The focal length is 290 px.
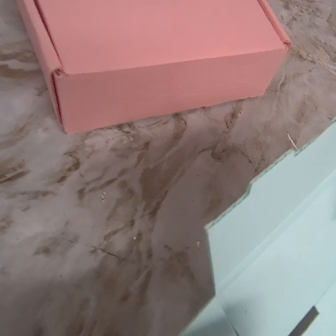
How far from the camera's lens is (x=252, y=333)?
0.109m

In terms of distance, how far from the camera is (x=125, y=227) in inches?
6.46

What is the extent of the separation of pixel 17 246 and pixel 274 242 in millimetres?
121

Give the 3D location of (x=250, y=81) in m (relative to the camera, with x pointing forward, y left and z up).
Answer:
(0.211, -0.060, 0.057)

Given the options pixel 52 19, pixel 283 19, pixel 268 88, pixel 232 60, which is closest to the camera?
pixel 52 19

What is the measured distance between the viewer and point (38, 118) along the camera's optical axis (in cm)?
18.3

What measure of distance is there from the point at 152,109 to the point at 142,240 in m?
0.078

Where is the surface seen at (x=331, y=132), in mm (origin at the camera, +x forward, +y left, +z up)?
(109, -64, 13)

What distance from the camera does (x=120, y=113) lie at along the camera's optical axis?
7.25 inches

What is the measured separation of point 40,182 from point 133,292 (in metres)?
0.074

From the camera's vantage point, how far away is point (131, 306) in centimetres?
14.7

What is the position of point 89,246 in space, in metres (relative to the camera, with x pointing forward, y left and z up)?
(0.156, 0.039, -0.039)

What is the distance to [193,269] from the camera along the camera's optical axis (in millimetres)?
161

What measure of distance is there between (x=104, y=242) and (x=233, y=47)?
0.132 meters

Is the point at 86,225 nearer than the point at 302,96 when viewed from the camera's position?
Yes

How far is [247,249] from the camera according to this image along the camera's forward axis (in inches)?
4.21

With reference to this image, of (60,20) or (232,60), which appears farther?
(232,60)

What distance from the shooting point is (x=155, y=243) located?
0.536ft

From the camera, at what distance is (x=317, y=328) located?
12.2 centimetres

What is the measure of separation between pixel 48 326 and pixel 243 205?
0.107 meters

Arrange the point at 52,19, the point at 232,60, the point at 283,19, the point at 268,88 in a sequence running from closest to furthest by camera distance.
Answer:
the point at 52,19, the point at 232,60, the point at 268,88, the point at 283,19
